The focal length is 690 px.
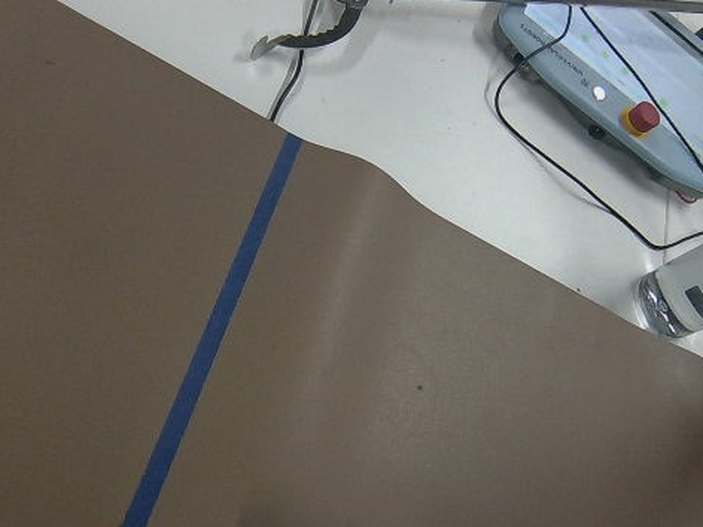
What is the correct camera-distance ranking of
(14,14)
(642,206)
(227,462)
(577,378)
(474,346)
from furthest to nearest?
(642,206) > (577,378) > (474,346) > (14,14) > (227,462)

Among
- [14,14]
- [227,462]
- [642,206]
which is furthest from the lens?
[642,206]

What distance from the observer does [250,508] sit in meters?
0.321

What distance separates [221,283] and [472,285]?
0.533 ft

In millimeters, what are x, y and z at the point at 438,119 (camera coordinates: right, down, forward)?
(78, -129, 632)

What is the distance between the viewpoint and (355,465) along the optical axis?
0.353 m

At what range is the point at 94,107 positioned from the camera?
365mm

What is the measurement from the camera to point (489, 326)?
42.9 centimetres

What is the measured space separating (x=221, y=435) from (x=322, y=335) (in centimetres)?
7.9

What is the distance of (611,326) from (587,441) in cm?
8.8

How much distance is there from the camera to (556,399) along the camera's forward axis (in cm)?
43.1

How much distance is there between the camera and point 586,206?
2.221ft

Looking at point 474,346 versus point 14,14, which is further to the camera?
point 474,346

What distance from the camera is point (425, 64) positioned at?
0.652m

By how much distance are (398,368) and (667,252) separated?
0.438 m

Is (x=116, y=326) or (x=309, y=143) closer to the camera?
(x=116, y=326)

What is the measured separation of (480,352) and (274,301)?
13.3cm

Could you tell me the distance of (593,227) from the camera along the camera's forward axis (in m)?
0.670

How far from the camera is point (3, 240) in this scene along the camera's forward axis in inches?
12.53

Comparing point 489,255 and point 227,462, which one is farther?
point 489,255

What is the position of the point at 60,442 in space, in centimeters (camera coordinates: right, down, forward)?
(-12.6, 7.8, 29.5)

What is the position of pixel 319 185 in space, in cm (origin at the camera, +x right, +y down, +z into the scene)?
(-1.9, -4.6, 41.1)

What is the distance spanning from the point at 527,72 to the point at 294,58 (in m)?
0.262
